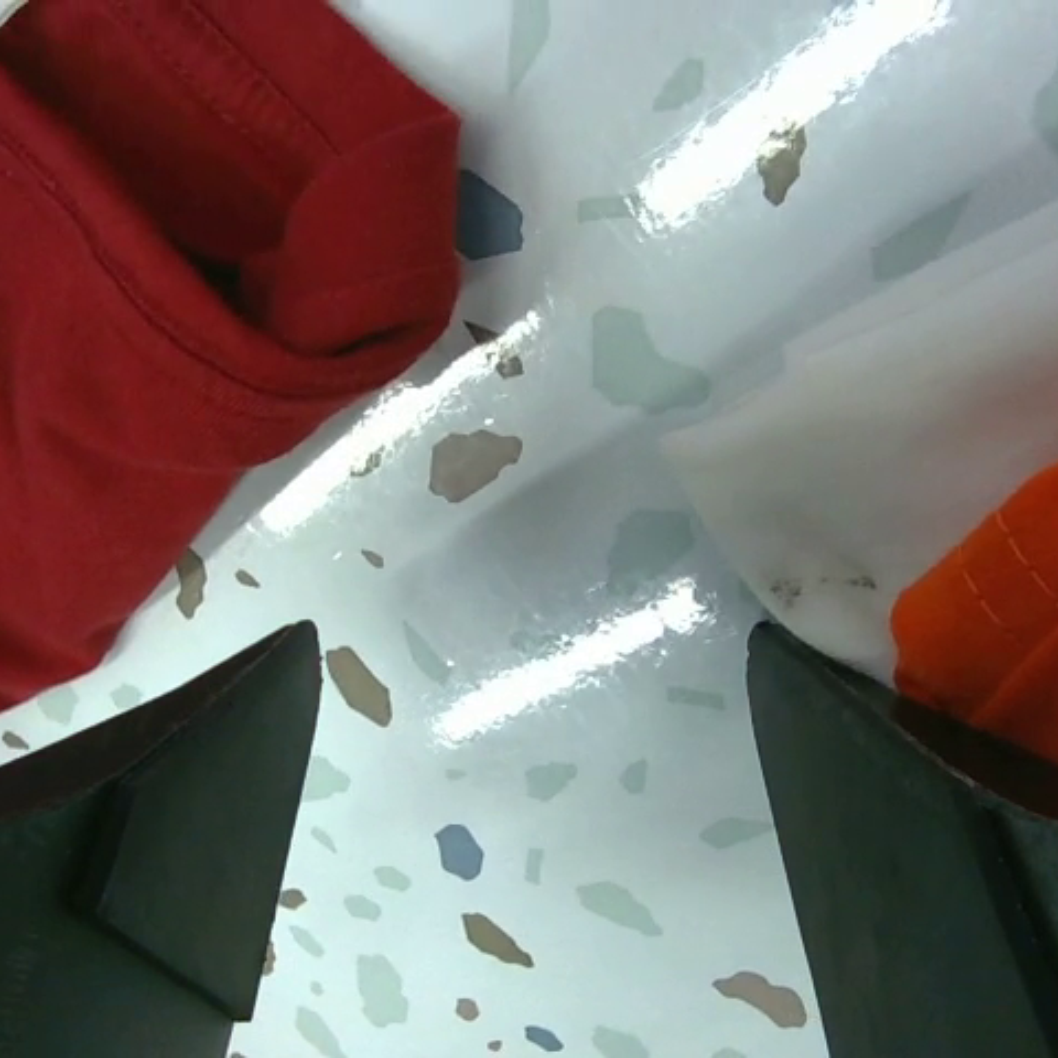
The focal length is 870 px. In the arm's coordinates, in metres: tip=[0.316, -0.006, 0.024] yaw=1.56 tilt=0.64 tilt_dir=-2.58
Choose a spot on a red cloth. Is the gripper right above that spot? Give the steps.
Red cloth: pixel (49, 397)
Spot straight below the gripper: (565, 609)
Error right in the image ≈ -0.089 m
Error up in the image ≈ 0.039 m
Image right, in the arm's axes = (cos(yaw), sin(yaw)) = (cos(1.56), sin(1.56)) = (0.011, 1.000)
Image up, in the arm's axes = (-sin(yaw), cos(yaw)) = (-1.000, 0.011)
Move = error right · image right + error up · image up = -0.089 · (0.011, 1.000) + 0.039 · (-1.000, 0.011) = (-0.040, -0.089) m
Goal = tip + move = (0.316, -0.006) + (-0.040, -0.089) = (0.276, -0.095) m
Distance to move = √((-0.040)² + (-0.089)²) = 0.098 m
Lined up (within 0.02 m)? 0.098 ≥ 0.02, so no
